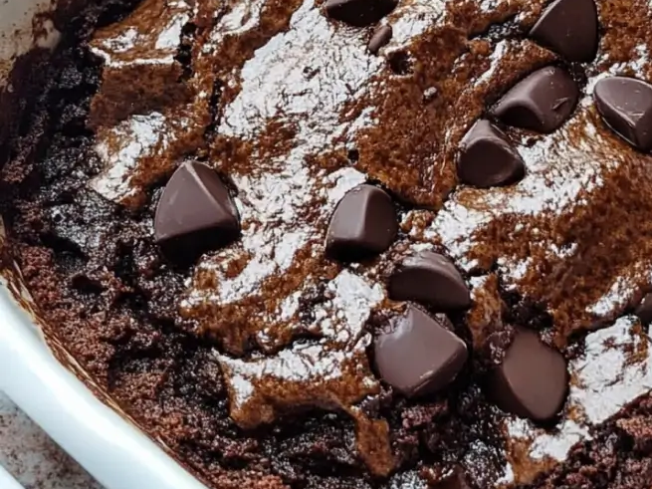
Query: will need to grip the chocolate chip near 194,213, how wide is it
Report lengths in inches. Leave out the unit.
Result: 0.5
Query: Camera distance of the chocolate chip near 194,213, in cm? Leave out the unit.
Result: 21.9
